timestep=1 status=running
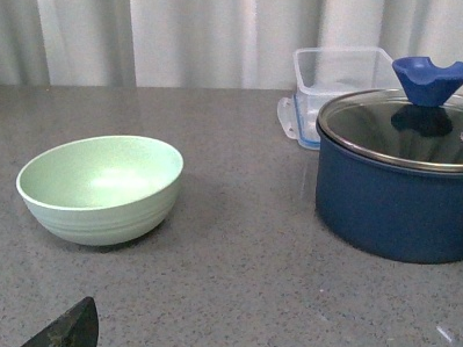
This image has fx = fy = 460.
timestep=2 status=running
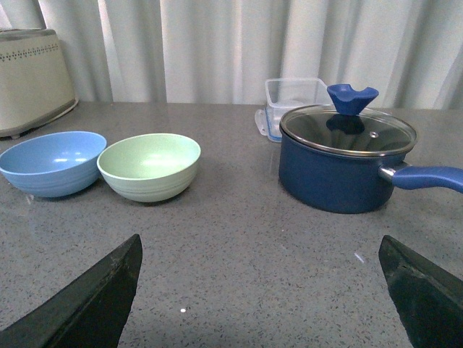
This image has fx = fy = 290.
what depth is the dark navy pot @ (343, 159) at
12.6 inches
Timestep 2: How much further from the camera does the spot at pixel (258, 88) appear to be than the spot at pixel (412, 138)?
15.8 inches
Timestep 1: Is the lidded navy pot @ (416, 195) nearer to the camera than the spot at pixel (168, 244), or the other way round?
the lidded navy pot @ (416, 195)
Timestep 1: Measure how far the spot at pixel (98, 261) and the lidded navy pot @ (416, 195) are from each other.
9.8 inches
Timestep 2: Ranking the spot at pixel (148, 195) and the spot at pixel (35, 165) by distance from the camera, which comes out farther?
the spot at pixel (35, 165)
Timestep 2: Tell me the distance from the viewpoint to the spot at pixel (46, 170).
17.0 inches
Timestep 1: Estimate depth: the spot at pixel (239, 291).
13.2 inches
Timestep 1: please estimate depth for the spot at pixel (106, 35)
30.9 inches
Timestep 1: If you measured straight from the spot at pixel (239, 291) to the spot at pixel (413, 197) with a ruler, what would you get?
5.7 inches
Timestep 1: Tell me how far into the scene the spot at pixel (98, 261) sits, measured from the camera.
14.5 inches
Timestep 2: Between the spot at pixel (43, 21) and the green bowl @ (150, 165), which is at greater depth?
the spot at pixel (43, 21)
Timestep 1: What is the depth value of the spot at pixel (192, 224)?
16.3 inches
